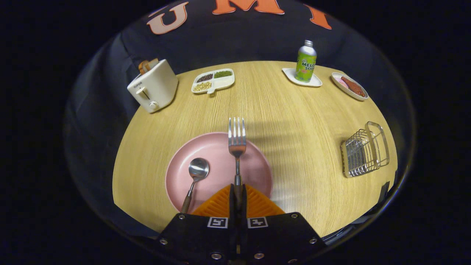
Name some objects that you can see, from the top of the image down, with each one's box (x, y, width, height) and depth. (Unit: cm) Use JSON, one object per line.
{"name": "white toaster", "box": [127, 59, 51, 54], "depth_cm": 29.6}
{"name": "white divided dish", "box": [191, 68, 44, 26], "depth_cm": 38.4}
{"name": "white divided dish", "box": [282, 68, 40, 19], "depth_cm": 34.7}
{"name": "pink plate", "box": [165, 132, 108, 81], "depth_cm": 21.6}
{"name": "silver spoon", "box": [181, 158, 28, 55], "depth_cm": 22.0}

